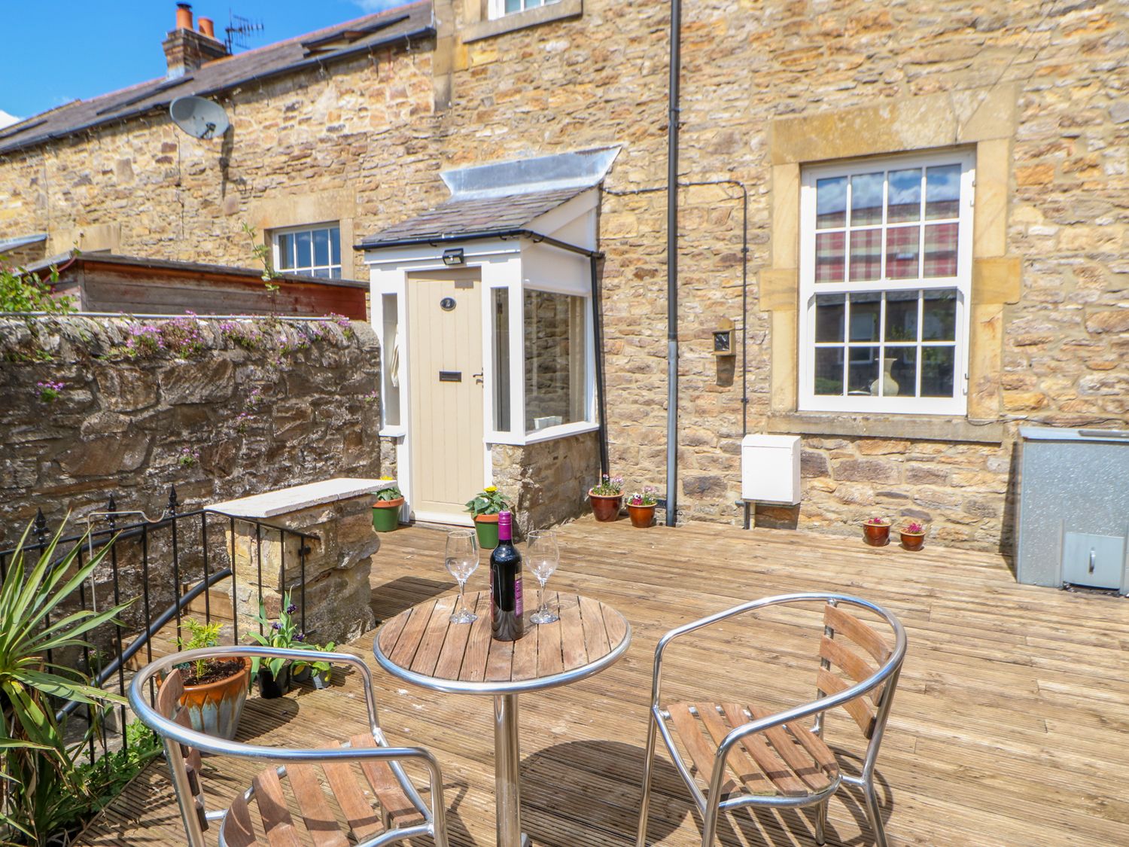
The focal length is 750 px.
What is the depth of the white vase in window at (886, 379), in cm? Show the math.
Opposite edges: (884, 358), (884, 396)
Physical span ≈ 30.4 cm
Span in pixels = 396 - 358 = 38 px
Distance = focal length × physical span / span in pixels = 750 × 30.4 / 38 = 600.0 cm
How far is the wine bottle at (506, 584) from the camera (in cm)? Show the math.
Opposite edges: (507, 510), (506, 641)
Physical span ≈ 36.4 cm
Span in pixels = √((507 - 506)² + (641 - 510)²) = 131 px
Distance = focal length × physical span / span in pixels = 750 × 36.4 / 131 = 208.4 cm
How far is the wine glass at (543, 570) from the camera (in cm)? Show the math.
Opposite edges: (542, 530), (542, 623)
Physical span ≈ 28.9 cm
Span in pixels = 623 - 530 = 93 px
Distance = focal length × physical span / span in pixels = 750 × 28.9 / 93 = 233.1 cm
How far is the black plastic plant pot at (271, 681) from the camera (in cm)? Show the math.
Opposite edges: (266, 667), (266, 699)
Physical span ≈ 13.8 cm
Span in pixels = 699 - 667 = 32 px
Distance = focal length × physical span / span in pixels = 750 × 13.8 / 32 = 323.4 cm
